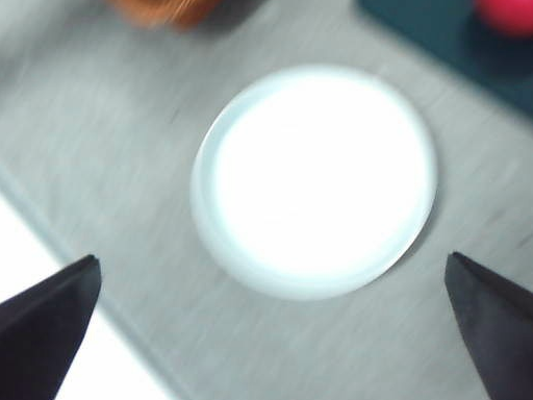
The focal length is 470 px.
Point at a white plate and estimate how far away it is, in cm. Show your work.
Location: (313, 180)
Opposite edges: (240, 279), (385, 85)
Size in pixels = √((385 - 240)² + (279 - 85)²) = 242 px
True size ≈ 19.4 cm
Distance = focal length × true size / size in pixels = 470 × 19.4 / 242 = 37.7 cm
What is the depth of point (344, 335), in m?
0.336
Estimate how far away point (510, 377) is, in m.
0.095
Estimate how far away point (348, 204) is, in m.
0.364
